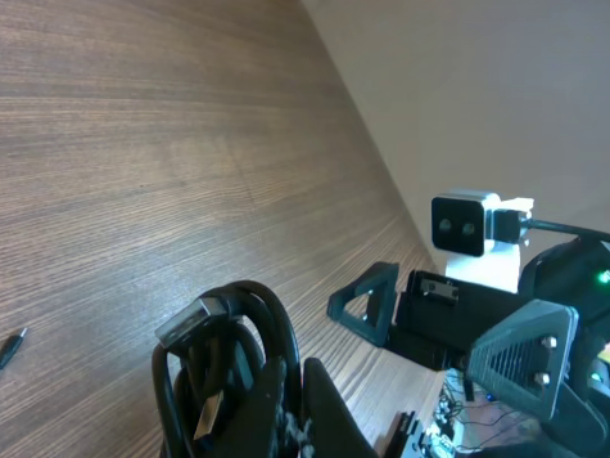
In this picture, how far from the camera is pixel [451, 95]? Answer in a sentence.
It's 80.9 centimetres away.
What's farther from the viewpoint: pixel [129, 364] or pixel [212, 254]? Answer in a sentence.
My answer is pixel [212, 254].
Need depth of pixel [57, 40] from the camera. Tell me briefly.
Close to 37.2 centimetres.
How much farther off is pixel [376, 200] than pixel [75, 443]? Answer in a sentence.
Depth difference is 53.1 centimetres.
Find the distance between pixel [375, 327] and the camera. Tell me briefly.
31.4 centimetres from the camera.
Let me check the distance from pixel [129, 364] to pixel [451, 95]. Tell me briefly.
Roughly 74.1 centimetres.
